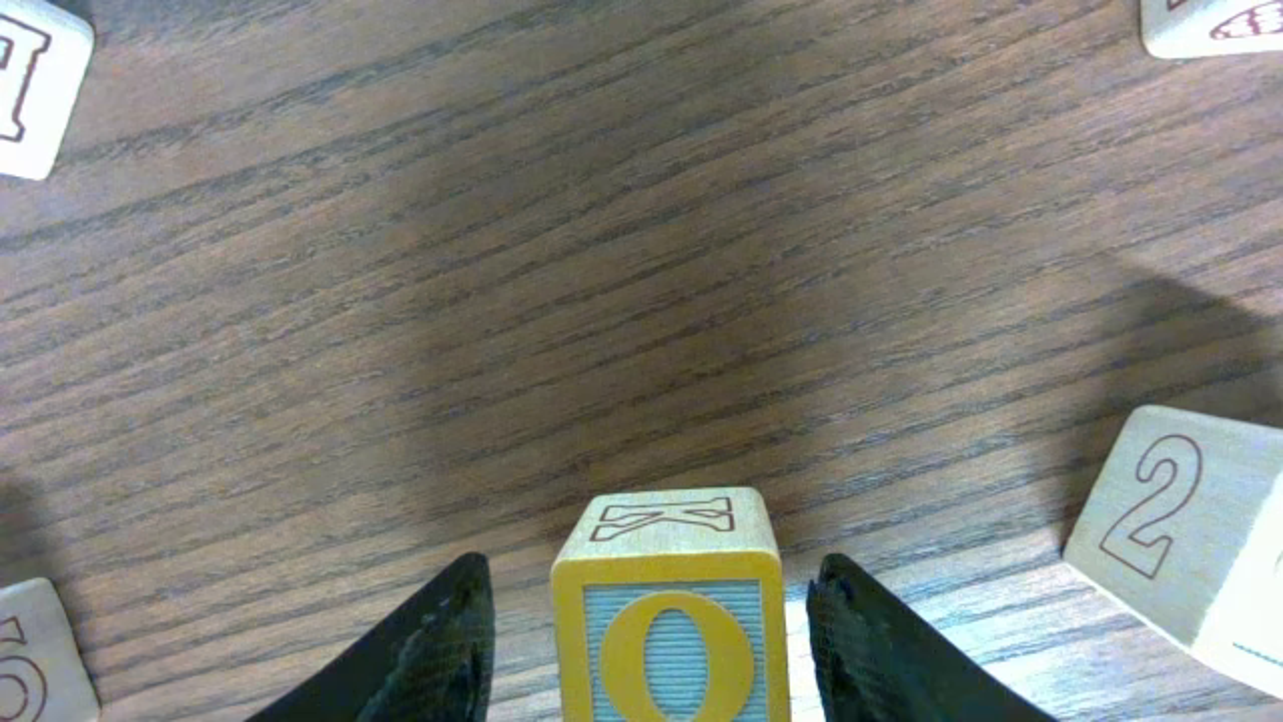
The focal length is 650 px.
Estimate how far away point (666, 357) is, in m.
0.110
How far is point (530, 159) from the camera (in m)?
0.110
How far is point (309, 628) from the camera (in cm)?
12.0
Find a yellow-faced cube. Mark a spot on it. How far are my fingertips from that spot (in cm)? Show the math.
Where the fingertips would meet: pixel (639, 592), depth ≈ 9.5 cm
Yellow-faced cube: pixel (666, 568), depth ≈ 8.1 cm
Ahead = object depth - fingertip depth = 8.1 - 9.5 = -1.4 cm
Right of the fingertips ≈ 0.3 cm
Down from the fingertips ≈ -0.8 cm
Straight-line distance = √(ahead² + right² + down²) = √((-1.4)² + 0.3² + (-0.8)²) = 1.6 cm
